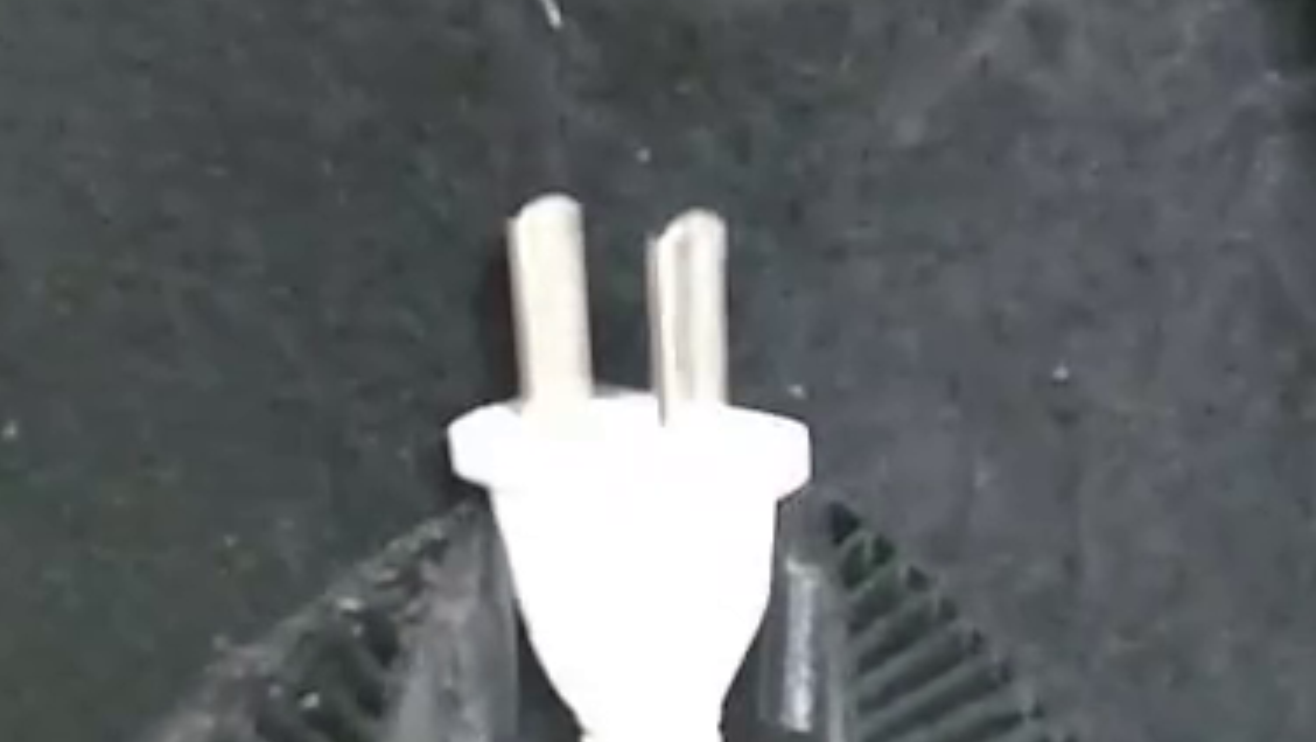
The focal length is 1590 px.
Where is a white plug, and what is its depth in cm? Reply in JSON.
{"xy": [621, 474], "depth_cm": 11.0}
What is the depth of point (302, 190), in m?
0.113
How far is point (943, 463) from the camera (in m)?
0.122
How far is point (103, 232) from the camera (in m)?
0.113
